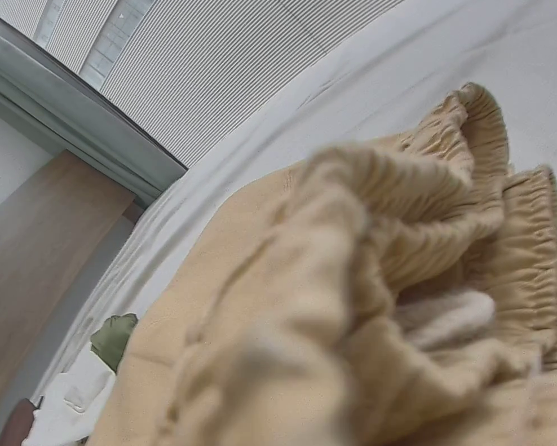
Q1. Is point [34, 182] farther from the camera than point [382, 62], or is it the other way around?
A1. point [34, 182]

Q2. Range to point [96, 51]? Give it in centimeters. Digits only.
A2. 95.9

Q3. Tell me the distance from the viewpoint to point [8, 60]. Give it in centimeters. Digits only.
A3. 78.8

Q4. What depth does the camera see point [87, 167] at? Give it in centimeters. Digits only.
A4. 111.1

Q5. Less than 200 cm from the camera: is that where point [58, 56] is?
A5. yep

Q6. For this image, determine the depth of point [133, 169]. Give it in centimeters. Digits only.
A6. 112.7

